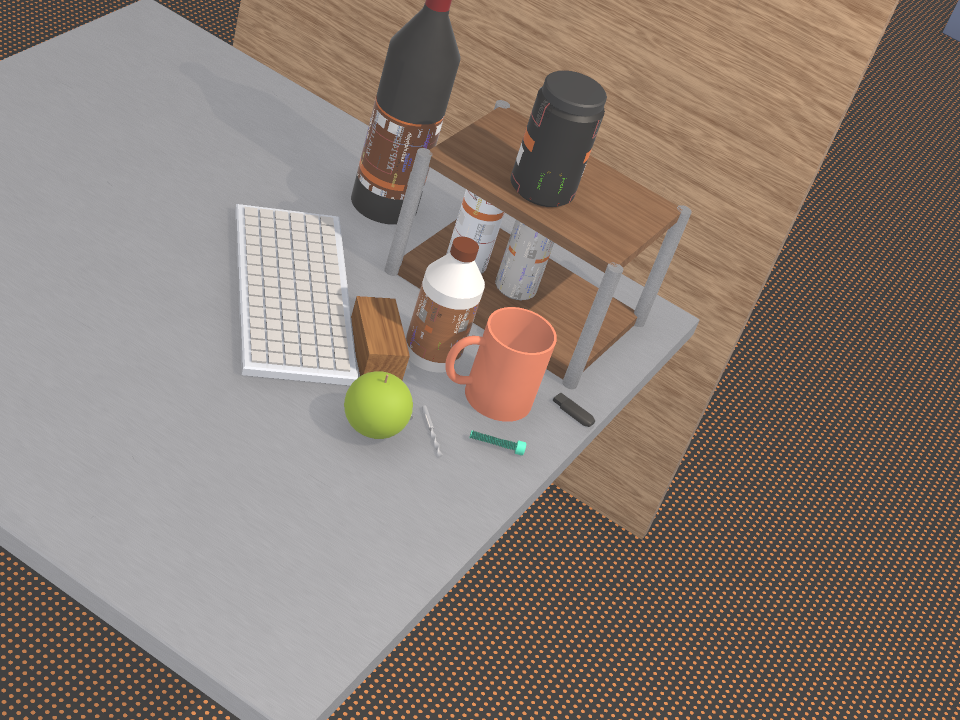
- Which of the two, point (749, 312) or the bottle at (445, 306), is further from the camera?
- Farther: point (749, 312)
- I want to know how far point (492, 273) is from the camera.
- The depth is 2.03 m.
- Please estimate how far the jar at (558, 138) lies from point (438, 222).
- About 0.34 m, straight-line.
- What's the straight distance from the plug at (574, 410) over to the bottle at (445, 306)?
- Approximately 0.20 m.
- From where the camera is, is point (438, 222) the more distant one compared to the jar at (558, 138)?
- Yes
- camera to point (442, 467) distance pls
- The camera is 1.77 m from point (442, 467).
